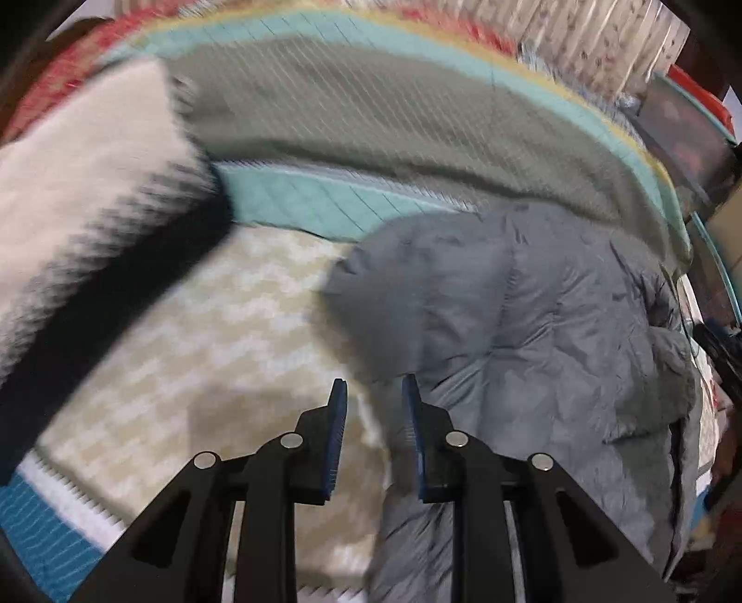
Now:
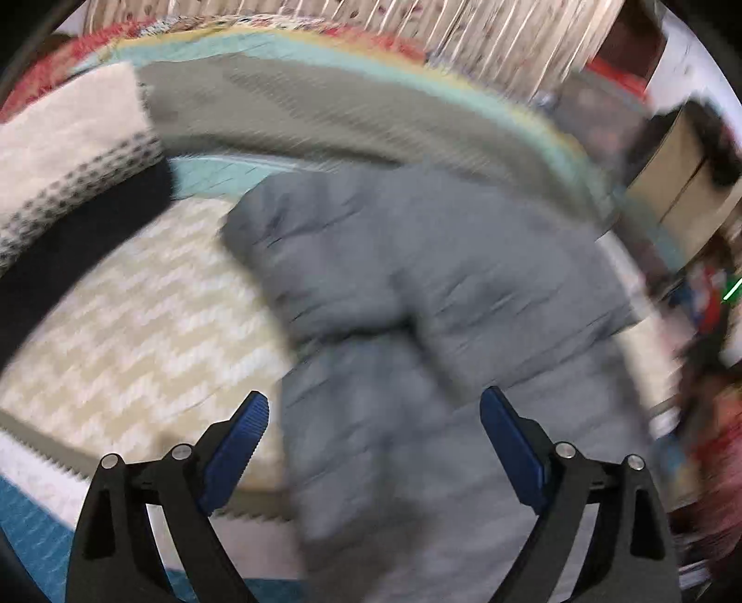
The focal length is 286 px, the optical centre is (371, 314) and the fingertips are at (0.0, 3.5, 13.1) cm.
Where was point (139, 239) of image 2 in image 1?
[197, 282]
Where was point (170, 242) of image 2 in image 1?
[236, 291]
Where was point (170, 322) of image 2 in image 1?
[244, 412]
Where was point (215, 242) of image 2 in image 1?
[291, 299]
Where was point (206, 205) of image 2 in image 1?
[275, 239]
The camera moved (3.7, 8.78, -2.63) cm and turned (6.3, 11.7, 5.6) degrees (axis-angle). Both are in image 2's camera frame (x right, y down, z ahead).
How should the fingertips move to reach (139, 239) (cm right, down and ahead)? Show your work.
In image 1: (197, 282)
Lens distortion: too large to triangulate
Estimated depth ≈ 20.8 cm
Right of the camera ≈ -23.3 cm
Down from the camera ≈ -7.5 cm
Offset = (right, down, depth) - fingertips = (-23.3, -7.5, 20.8) - (0.0, 3.5, 13.1) = (-23.3, -11.0, 7.7) cm
Is that point where the fingertips would close? no
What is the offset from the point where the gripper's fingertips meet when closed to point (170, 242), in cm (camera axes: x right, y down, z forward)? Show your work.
In image 1: (236, 291)
Lens distortion: too large to triangulate
Estimated depth ≈ 21.9 cm
Right of the camera ≈ -19.4 cm
Down from the camera ≈ -6.9 cm
Offset = (right, down, depth) - fingertips = (-19.4, -6.9, 21.9) - (0.0, 3.5, 13.1) = (-19.4, -10.4, 8.8) cm
Is that point where the fingertips would close? no
